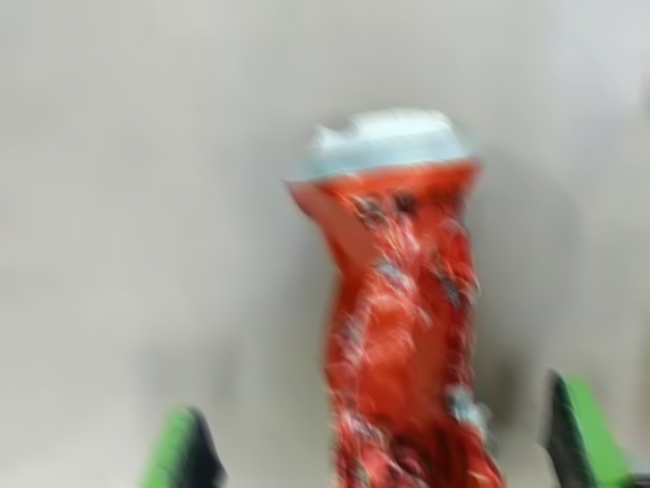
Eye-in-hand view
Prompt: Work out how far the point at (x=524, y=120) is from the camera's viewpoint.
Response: 16.6 centimetres

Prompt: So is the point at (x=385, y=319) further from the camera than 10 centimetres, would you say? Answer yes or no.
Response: yes

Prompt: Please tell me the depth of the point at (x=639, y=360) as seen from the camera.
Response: 17.6 centimetres

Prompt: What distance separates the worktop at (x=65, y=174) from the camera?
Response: 19.1 centimetres

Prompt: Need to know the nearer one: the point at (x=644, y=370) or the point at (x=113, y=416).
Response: the point at (x=644, y=370)

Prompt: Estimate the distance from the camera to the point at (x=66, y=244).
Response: 19.6 centimetres

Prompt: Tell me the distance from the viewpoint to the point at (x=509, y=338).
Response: 18.1 centimetres

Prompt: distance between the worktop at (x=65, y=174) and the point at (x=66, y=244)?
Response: 2.3 centimetres

